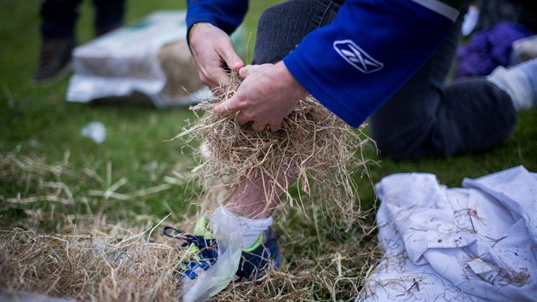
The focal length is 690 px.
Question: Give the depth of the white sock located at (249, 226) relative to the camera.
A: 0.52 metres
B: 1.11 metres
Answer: B

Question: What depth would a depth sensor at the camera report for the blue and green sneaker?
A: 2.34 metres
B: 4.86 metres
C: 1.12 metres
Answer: C

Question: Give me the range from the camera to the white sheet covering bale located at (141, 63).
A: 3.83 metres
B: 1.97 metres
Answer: B

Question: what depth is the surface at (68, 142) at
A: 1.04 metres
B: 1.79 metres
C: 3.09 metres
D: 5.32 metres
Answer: B

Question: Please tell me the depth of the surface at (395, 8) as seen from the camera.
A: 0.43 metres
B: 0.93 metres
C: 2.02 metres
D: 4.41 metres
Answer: B

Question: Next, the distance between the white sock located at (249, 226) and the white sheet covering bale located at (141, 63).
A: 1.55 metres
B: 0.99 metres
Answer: B

